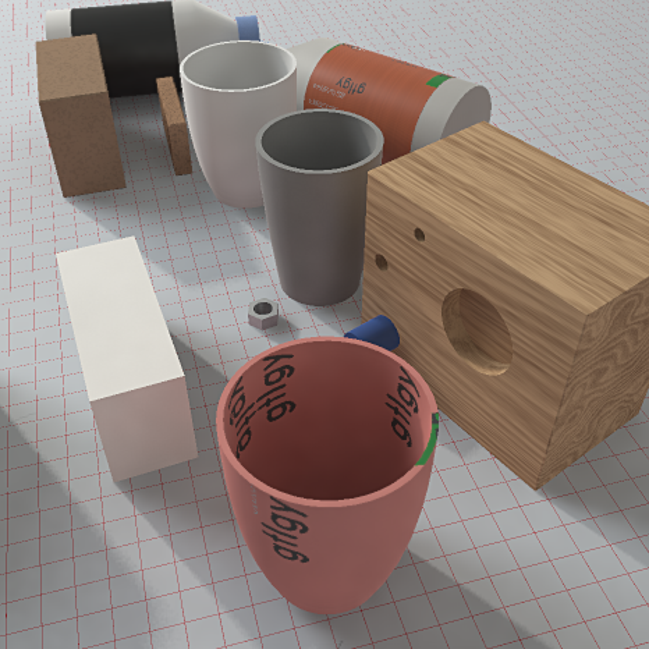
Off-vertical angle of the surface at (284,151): 4°
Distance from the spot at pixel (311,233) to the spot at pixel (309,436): 9.8 centimetres
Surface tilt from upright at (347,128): 2°
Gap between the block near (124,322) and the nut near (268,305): 4.0 centimetres
